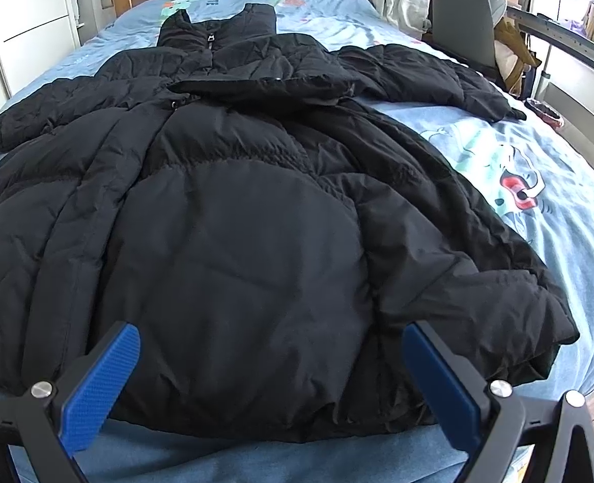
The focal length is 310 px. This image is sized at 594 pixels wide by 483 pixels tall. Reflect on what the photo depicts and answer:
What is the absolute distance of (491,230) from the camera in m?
0.20

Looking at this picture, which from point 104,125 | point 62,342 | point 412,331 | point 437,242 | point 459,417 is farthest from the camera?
point 104,125

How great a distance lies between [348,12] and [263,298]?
4.839 feet

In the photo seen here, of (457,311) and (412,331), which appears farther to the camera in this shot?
(457,311)

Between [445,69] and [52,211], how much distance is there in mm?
564

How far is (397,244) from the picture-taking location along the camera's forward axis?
0.18 m

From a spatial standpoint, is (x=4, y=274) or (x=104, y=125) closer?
(x=4, y=274)

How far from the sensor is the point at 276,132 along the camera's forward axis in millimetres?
246

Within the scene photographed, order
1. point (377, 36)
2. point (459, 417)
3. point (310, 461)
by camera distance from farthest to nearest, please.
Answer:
point (377, 36), point (310, 461), point (459, 417)

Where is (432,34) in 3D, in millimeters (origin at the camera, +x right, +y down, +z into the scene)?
(718, -1033, 1228)

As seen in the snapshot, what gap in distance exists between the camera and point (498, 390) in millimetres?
67

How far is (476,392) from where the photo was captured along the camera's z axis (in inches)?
2.69

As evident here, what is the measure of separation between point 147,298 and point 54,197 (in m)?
0.14

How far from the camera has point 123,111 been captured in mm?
298

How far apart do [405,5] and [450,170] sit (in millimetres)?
1605

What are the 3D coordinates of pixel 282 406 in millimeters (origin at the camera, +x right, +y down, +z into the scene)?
(-5, 78, 133)

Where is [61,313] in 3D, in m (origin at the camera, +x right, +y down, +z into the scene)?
(-0.132, 0.043, 0.138)

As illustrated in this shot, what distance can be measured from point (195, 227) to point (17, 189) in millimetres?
206

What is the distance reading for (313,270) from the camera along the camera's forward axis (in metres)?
0.17

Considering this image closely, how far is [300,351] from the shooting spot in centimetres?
14.4

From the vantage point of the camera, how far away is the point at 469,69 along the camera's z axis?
0.45m

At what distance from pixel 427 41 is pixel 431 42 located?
0.157 ft

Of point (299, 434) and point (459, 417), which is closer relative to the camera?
point (459, 417)
